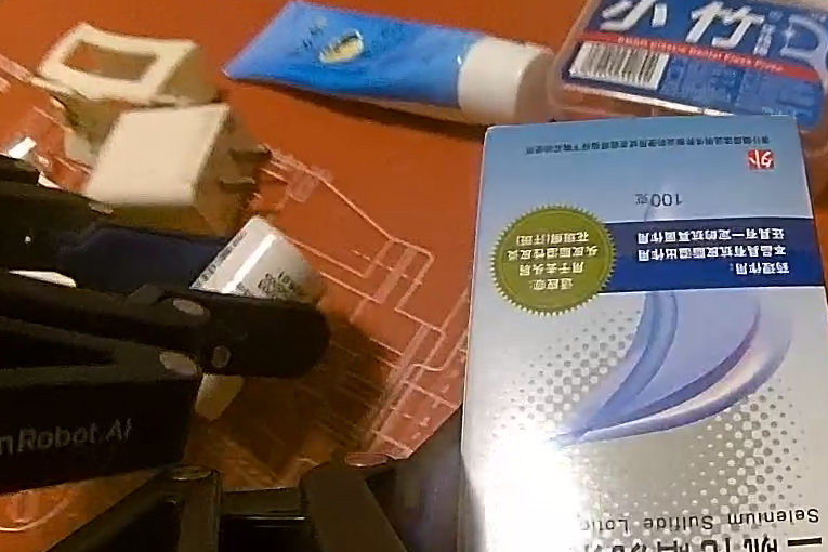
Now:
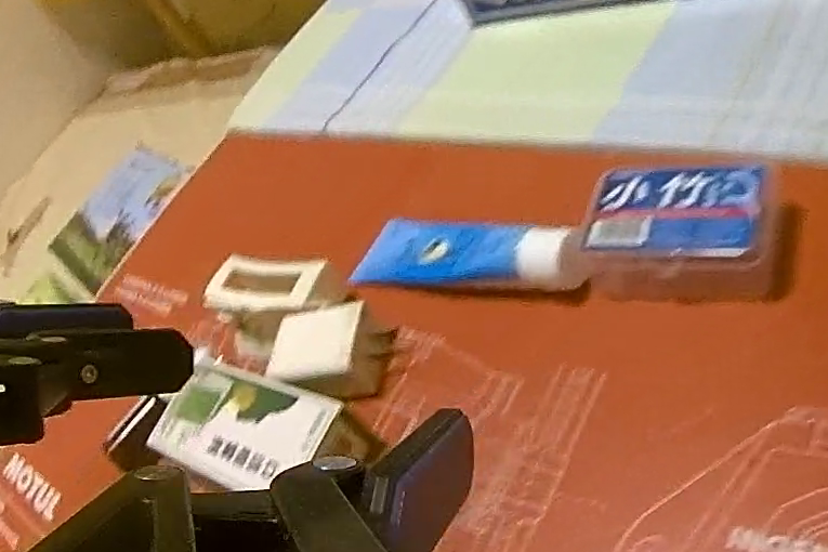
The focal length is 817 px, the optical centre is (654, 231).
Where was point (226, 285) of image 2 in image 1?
[68, 61]
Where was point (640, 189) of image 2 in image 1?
[656, 12]
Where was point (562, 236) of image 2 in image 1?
[530, 57]
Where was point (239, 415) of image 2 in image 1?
hidden
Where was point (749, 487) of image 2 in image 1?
hidden
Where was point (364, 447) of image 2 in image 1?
hidden
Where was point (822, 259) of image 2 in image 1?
out of view
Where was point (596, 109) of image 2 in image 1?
out of view
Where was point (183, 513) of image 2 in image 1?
on the gripper
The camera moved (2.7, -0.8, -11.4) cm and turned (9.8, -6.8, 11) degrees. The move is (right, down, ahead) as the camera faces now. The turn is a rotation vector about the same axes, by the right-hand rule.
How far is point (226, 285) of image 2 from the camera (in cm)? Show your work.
In image 1: (68, 61)
Lens distortion: too large to triangulate
Depth ≈ 41.1 cm
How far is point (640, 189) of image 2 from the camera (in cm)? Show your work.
In image 1: (656, 12)
Lens distortion: small
With the camera's turn undone = (656, 12) rotated by (-9.8, 6.8, -11) degrees = (724, 150)
Shift in x = 724 - 640 = 84 px
Pixels from centre = 724 - 654 = 70 px
Depth = (focal length × move right - pixels from centre × move ahead) / shift = (817 × 2.7 - 70 × (-11.4)) / 84 = (2205.9 - (-798)) / 84 = 3003.9 / 84 = 35.8 cm
